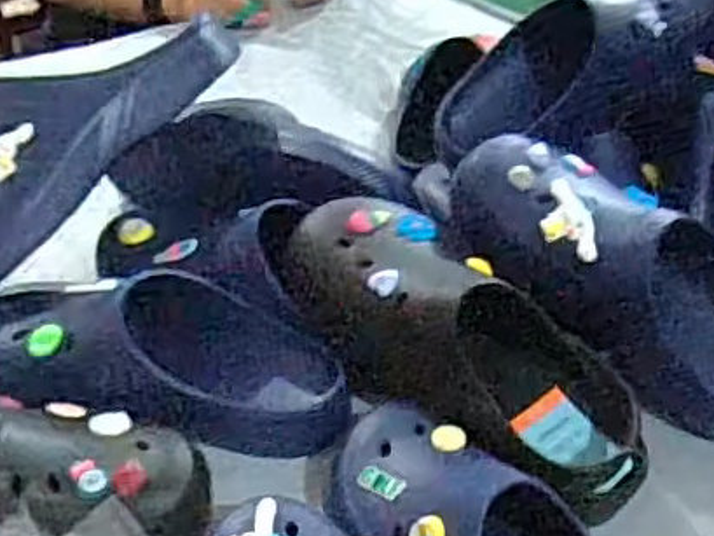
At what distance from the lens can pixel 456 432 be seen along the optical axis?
578mm

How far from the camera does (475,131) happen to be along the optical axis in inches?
29.99

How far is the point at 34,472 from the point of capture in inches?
21.85

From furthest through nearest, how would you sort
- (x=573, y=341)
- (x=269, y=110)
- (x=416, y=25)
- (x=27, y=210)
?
(x=416, y=25), (x=269, y=110), (x=27, y=210), (x=573, y=341)

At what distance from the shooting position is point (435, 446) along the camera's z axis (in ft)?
1.89

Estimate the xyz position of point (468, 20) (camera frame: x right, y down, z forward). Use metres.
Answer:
(0.127, -0.273, 1.117)

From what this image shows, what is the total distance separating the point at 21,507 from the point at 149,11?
77.1cm

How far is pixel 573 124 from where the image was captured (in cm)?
73.9

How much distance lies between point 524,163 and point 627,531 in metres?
0.25

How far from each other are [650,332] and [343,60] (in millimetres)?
532

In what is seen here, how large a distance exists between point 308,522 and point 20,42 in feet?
3.92

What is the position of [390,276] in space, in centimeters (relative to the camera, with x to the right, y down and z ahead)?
(2.1, 0.6, 60.7)

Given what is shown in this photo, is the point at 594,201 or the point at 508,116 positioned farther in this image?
the point at 508,116

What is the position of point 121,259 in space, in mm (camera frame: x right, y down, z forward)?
(-177, -4, 763)

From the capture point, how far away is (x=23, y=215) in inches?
27.60

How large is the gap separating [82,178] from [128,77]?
0.251 feet

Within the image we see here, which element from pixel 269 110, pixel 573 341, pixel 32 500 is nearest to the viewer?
pixel 32 500

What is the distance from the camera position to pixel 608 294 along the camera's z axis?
621mm

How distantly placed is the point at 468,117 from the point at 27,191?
32.4cm

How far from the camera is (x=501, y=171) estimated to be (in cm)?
66.6

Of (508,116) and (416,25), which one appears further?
(416,25)

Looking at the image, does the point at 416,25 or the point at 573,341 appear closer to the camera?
the point at 573,341

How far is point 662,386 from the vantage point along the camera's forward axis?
62.0cm
